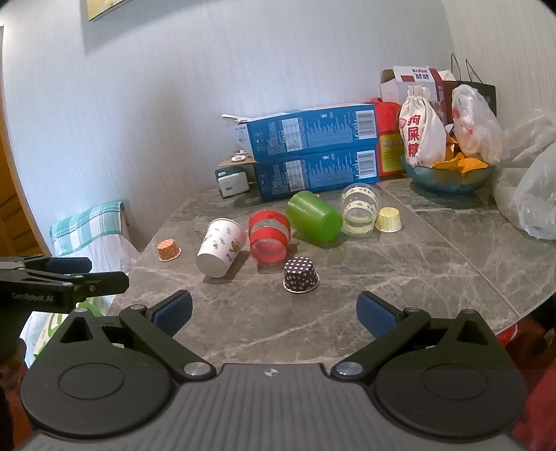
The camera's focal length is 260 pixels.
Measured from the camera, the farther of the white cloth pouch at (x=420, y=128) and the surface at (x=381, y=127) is the surface at (x=381, y=127).
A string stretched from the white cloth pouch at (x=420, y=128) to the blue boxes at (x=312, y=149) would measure 26.1 cm.
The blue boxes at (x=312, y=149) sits 59.2 cm from the camera.
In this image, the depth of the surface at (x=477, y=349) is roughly 5.2 cm.
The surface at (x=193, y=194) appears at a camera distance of 86.4 cm.
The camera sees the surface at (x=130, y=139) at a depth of 79.5 cm.
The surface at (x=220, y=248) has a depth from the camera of 38.3 cm.
